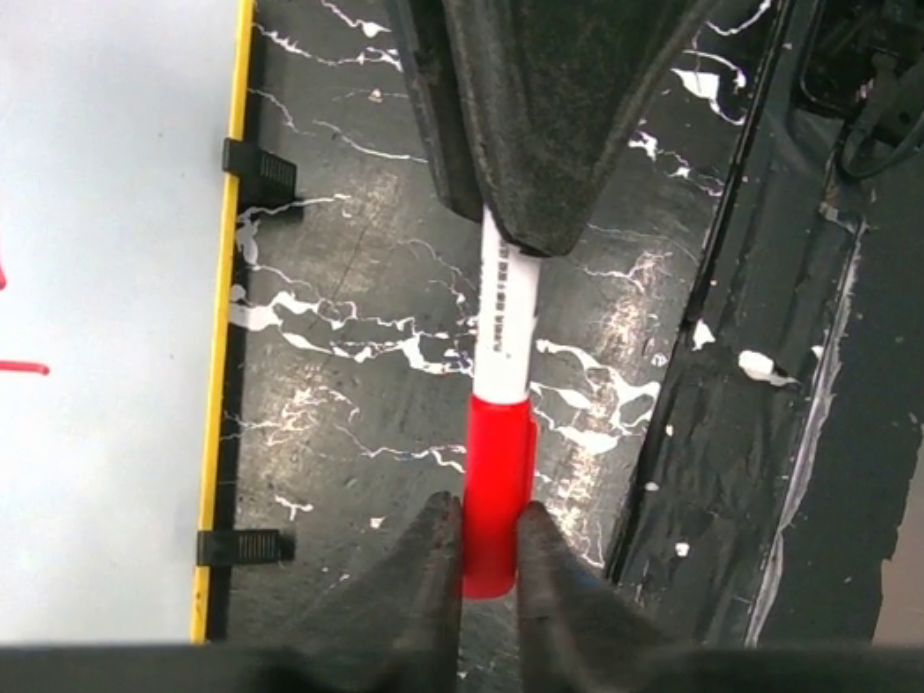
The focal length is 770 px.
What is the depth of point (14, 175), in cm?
22.6
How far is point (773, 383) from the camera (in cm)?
34.8
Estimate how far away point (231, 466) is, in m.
0.311
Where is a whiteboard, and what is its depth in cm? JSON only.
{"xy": [0, 119], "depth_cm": 22.3}
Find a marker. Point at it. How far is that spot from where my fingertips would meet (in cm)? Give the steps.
Where the fingertips would meet: at (487, 507), depth ≈ 14.9 cm
Marker: at (499, 418), depth ≈ 13.1 cm
Forward = object depth - fingertip depth = 13.1 - 14.9 = -1.8 cm
Right of the fingertips ≈ 0.2 cm
Down from the fingertips ≈ -1.7 cm
Total distance = sqrt(forward^2 + right^2 + down^2) = sqrt((-1.8)^2 + 0.2^2 + (-1.7)^2) = 2.5 cm
